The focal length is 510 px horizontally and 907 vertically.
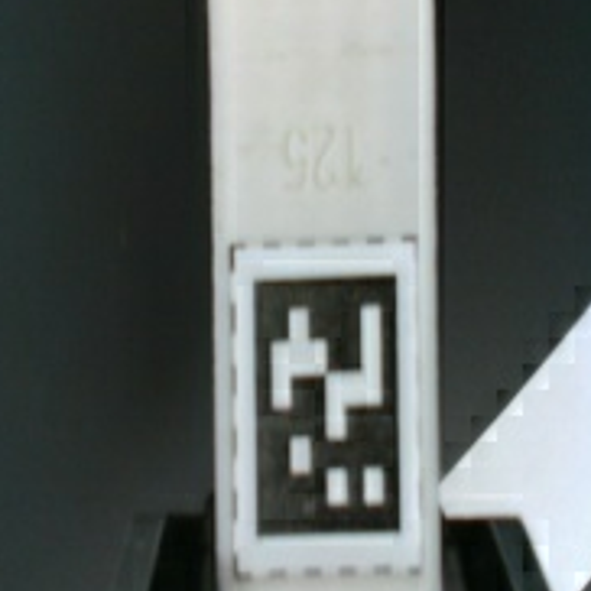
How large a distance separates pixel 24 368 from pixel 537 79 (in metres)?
0.16

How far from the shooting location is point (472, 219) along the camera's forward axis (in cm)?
16.3

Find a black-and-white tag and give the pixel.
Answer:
[329, 394]

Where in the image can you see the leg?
(316, 215)

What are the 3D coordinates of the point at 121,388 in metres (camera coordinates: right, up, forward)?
(-0.050, -0.015, 0.148)

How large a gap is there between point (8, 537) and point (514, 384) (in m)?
0.16

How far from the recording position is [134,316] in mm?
146

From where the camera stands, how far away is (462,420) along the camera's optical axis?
0.17m

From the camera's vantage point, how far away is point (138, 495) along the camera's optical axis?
0.498ft

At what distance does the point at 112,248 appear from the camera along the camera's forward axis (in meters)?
0.14

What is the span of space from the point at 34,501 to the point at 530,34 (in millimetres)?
168

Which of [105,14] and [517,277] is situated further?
[517,277]

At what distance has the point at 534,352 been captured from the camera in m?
0.17

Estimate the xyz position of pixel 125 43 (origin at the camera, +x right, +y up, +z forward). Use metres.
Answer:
(-0.046, 0.038, 0.138)

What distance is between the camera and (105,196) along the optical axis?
141 millimetres

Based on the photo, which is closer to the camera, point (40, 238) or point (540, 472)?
point (40, 238)

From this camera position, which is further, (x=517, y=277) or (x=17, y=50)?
(x=517, y=277)

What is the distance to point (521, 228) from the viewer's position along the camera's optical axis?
168 millimetres
